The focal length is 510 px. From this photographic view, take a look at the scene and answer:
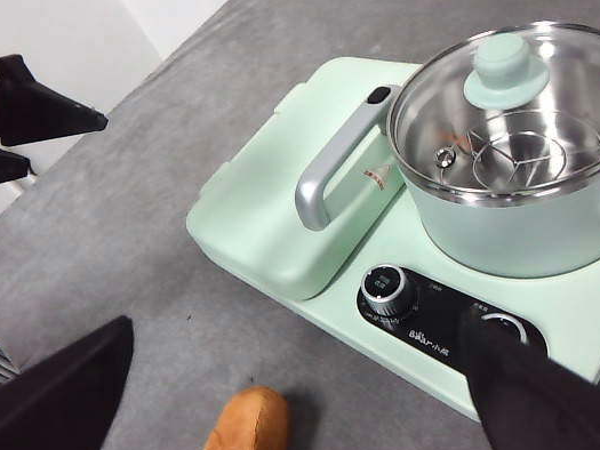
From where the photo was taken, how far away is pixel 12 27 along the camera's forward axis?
1.337 metres

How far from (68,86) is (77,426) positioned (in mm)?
1587

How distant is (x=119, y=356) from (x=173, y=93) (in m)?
0.803

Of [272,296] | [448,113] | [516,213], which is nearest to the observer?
[516,213]

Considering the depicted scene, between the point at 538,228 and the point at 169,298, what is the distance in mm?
386

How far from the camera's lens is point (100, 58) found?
151.9 centimetres

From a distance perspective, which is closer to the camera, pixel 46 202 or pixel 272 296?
pixel 272 296

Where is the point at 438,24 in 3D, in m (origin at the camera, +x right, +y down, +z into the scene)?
(0.180, -0.262, 0.668)

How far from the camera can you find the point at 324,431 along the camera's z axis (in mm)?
402

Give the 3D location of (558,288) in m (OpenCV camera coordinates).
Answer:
(0.166, 0.041, 0.337)

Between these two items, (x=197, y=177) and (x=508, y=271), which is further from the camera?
(x=197, y=177)

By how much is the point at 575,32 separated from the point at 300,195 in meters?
0.215

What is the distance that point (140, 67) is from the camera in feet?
5.295

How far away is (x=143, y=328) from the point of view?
0.548 metres

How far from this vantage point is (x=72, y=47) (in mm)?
1457

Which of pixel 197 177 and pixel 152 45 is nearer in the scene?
pixel 197 177

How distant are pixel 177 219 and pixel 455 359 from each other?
1.329 ft

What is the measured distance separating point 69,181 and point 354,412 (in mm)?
617

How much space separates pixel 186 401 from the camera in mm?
469

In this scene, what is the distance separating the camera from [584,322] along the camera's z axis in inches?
12.51

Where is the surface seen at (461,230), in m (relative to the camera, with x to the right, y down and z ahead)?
(0.104, 0.003, 0.334)

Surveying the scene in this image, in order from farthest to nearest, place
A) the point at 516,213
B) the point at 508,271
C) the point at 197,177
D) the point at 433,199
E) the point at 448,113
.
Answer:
1. the point at 197,177
2. the point at 448,113
3. the point at 508,271
4. the point at 433,199
5. the point at 516,213

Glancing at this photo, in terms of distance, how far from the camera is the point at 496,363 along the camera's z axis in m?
0.103
